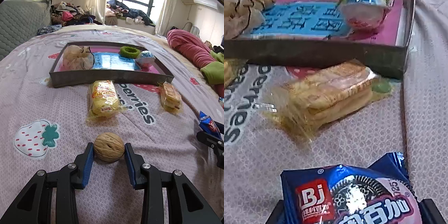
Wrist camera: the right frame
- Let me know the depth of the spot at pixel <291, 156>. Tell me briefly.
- 163 mm.
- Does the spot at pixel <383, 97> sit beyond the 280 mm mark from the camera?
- no
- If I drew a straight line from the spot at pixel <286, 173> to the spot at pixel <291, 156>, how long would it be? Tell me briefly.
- roughly 55 mm
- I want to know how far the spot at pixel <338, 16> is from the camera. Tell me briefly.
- I'd say 338 mm.
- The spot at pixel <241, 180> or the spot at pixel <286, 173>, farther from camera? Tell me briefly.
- The spot at pixel <241, 180> is more distant.
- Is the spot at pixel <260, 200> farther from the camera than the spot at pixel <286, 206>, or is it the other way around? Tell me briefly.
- The spot at pixel <260, 200> is deeper.
